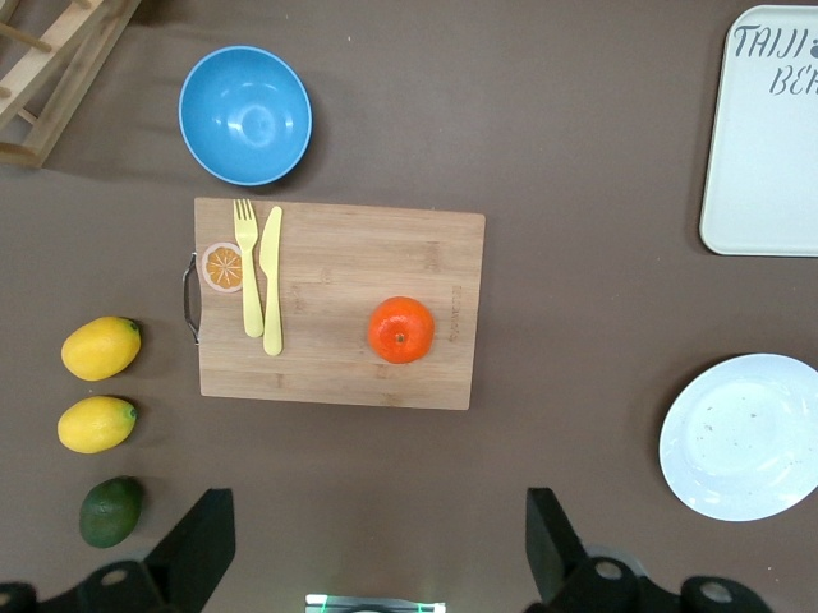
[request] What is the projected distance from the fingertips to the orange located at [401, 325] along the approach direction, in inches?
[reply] 14.4
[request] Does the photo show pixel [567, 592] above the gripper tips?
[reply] no
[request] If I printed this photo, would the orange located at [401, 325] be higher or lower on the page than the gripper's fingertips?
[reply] higher
